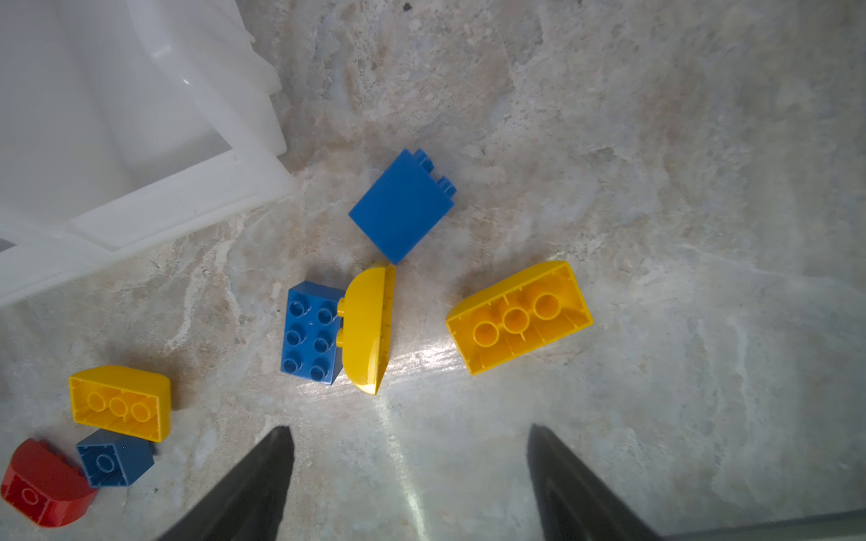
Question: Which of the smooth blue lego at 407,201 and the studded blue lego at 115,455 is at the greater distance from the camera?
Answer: Looks like the studded blue lego.

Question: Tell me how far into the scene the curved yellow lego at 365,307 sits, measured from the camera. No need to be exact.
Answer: About 6 in from the camera.

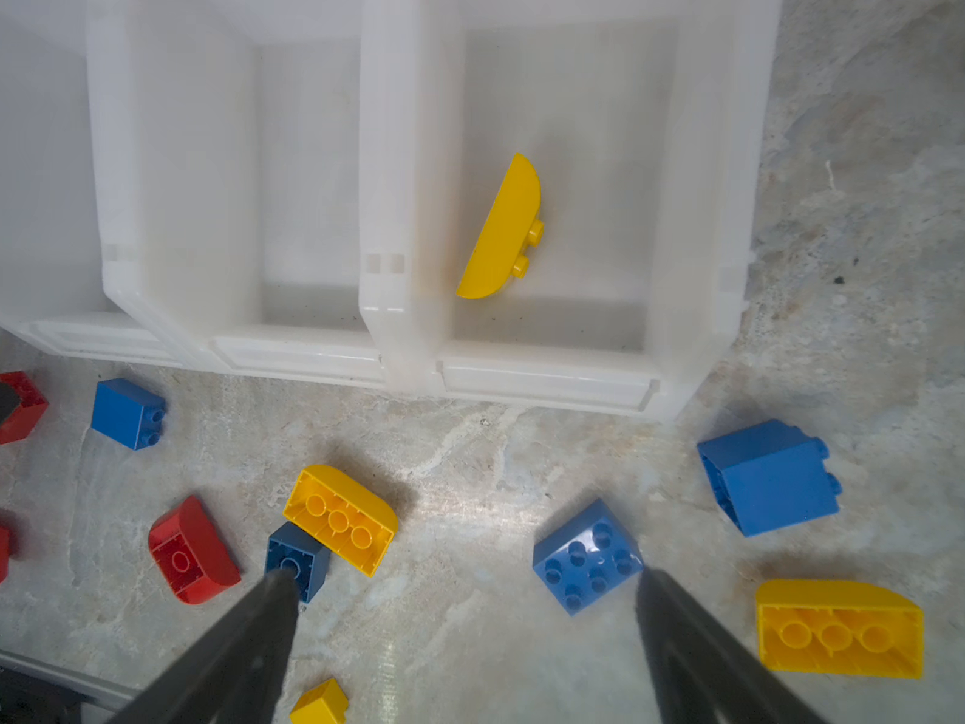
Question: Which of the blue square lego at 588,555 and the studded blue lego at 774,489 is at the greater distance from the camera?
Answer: Looks like the blue square lego.

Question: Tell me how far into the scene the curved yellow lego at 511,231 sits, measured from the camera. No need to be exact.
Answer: About 7 in from the camera.

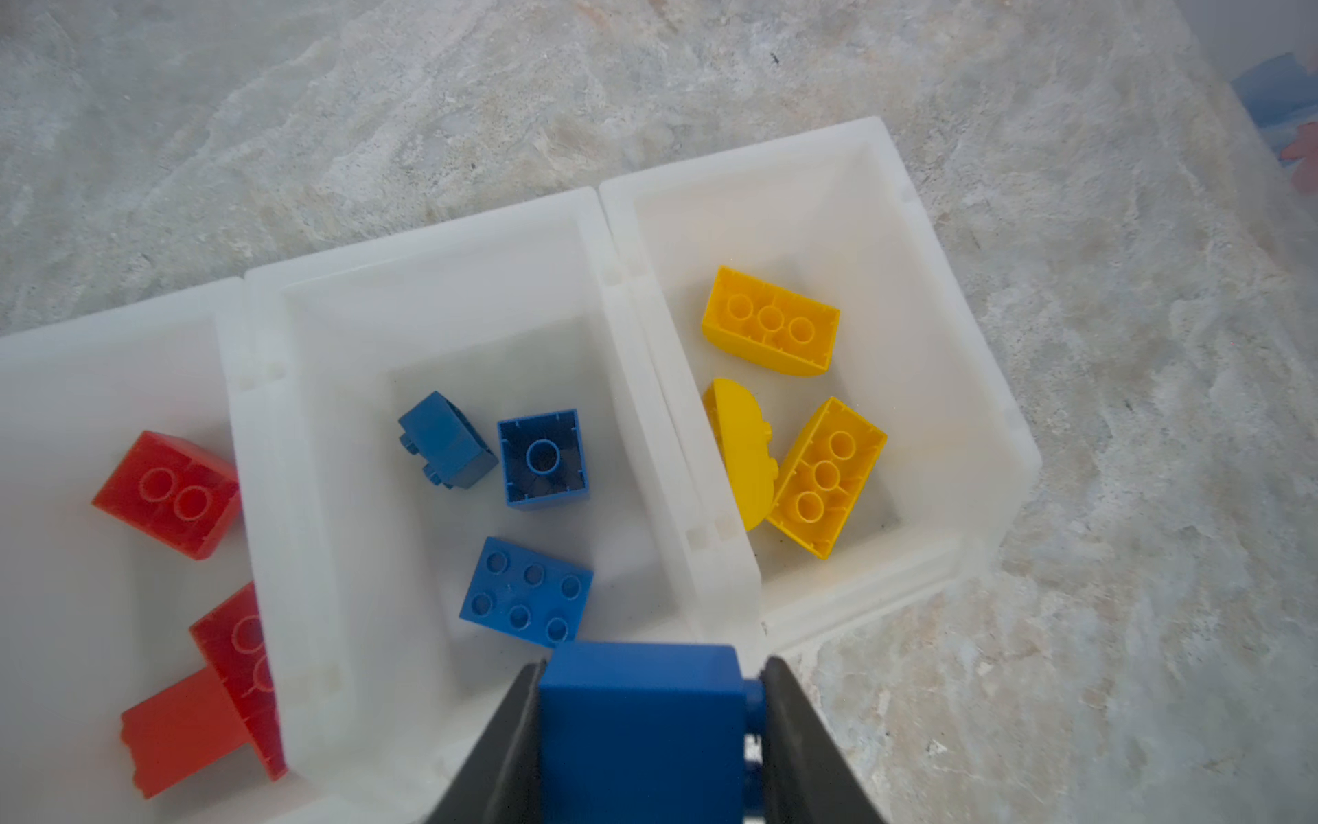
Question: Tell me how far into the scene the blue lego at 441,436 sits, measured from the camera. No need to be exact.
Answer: About 7 in from the camera.

